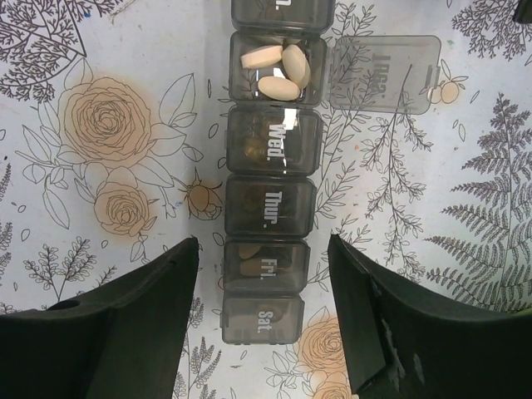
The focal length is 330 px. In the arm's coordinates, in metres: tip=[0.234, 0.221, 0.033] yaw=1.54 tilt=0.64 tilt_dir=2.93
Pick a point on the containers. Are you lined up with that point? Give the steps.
Containers: pixel (270, 200)
Where the gripper would land if lowered straight down: (263, 245)
Error right in the image ≈ 0.002 m
Error up in the image ≈ 0.022 m
Image right, in the arm's axes = (cos(yaw), sin(yaw)) = (cos(1.54), sin(1.54)) = (0.031, 1.000)
Image up, in the arm's axes = (-sin(yaw), cos(yaw)) = (-1.000, 0.031)
Move = error right × image right + error up × image up = 0.002 × (0.031, 1.000) + 0.022 × (-1.000, 0.031) = (-0.022, 0.003) m
Goal = tip + move = (0.234, 0.221) + (-0.022, 0.003) = (0.212, 0.224) m
Length of the move = √((-0.022)² + 0.003²) = 0.022 m
Lined up (within 0.02 m)? 0.022 ≥ 0.02, so no
